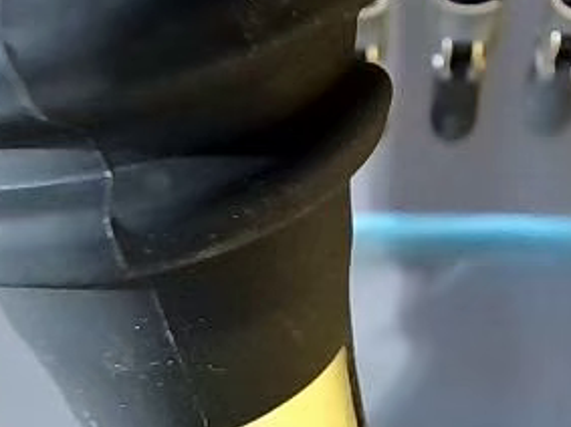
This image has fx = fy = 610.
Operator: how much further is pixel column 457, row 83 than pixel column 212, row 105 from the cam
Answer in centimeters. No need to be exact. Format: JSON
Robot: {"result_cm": 10}
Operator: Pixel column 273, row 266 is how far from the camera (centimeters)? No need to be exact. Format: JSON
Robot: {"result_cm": 8}
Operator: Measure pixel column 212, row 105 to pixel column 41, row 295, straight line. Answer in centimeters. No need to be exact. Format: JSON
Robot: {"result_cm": 3}
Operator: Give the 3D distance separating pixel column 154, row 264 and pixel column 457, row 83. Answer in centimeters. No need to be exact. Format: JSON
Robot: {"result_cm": 12}
